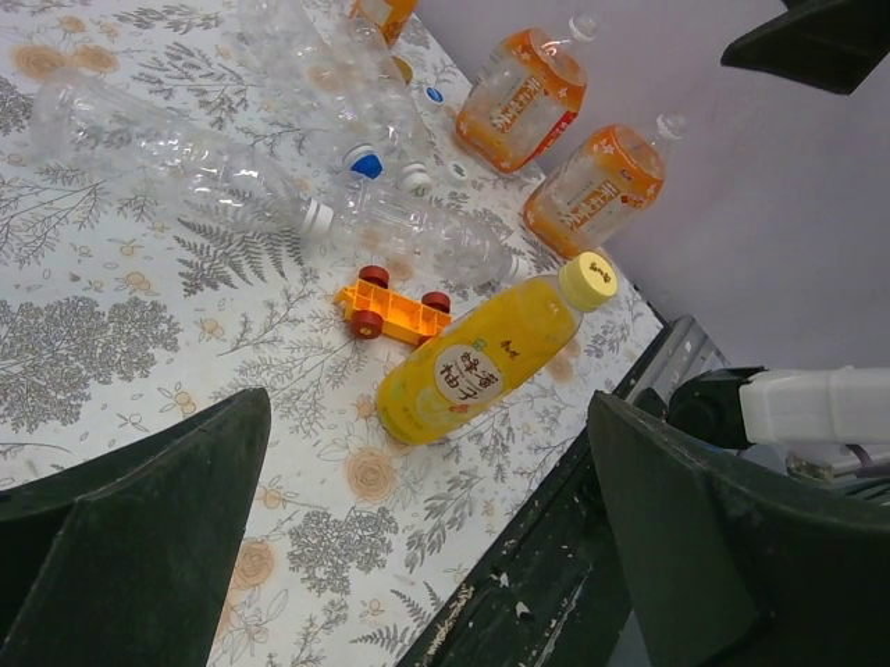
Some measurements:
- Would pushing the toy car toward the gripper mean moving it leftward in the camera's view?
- No
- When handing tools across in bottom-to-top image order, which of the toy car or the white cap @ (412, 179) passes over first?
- The toy car
